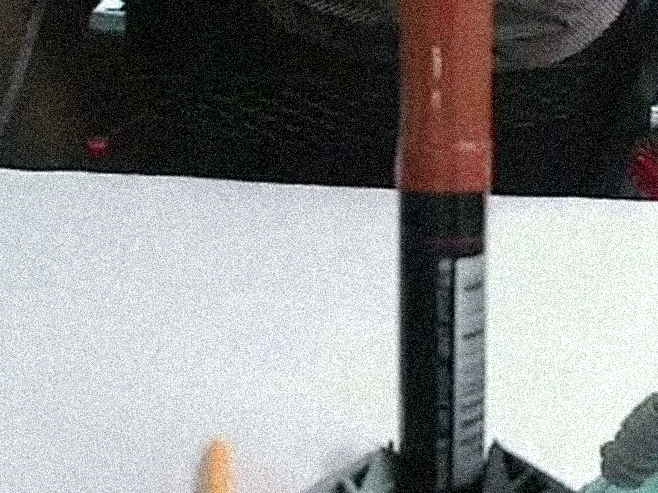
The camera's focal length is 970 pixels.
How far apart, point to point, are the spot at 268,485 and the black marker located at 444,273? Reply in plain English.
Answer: The segment joining the spot at 268,485 and the black marker located at 444,273 has a length of 14.3 inches.
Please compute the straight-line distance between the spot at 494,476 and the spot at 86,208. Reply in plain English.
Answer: The actual distance between the spot at 494,476 and the spot at 86,208 is close to 19.9 inches.
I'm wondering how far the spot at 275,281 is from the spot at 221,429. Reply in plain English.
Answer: The segment joining the spot at 221,429 and the spot at 275,281 has a length of 3.9 inches.
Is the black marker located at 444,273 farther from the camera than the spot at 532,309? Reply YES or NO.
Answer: NO.
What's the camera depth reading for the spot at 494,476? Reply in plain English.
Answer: The photo places the spot at 494,476 at a depth of 4.7 inches.
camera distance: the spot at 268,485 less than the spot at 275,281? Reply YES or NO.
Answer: YES.
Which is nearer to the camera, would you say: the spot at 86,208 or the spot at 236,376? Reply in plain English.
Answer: The spot at 86,208 and the spot at 236,376 differ in depth, and the closer of them is the spot at 236,376.
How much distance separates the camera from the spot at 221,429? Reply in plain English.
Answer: From where the picture was taken, the spot at 221,429 is about 19.1 inches away.
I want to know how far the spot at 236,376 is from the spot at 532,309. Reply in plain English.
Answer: Going straight from the spot at 236,376 to the spot at 532,309 covers 6.5 inches.
